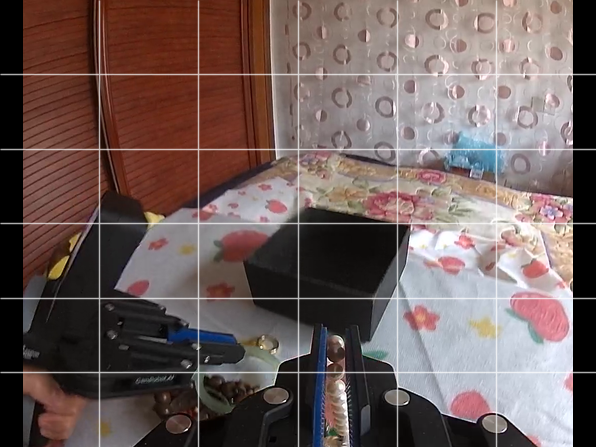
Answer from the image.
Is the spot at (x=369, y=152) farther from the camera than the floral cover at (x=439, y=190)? yes
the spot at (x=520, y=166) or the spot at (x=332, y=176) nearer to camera spot at (x=332, y=176)
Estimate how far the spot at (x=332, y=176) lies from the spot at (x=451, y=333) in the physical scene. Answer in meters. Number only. 1.156
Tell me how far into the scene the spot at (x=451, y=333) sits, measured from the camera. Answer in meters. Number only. 0.252
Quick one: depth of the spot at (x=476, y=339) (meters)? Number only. 0.240
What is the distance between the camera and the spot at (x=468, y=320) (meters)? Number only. 0.262
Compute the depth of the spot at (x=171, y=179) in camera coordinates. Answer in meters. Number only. 1.089
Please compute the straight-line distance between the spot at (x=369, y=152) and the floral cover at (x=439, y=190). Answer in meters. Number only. 1.035
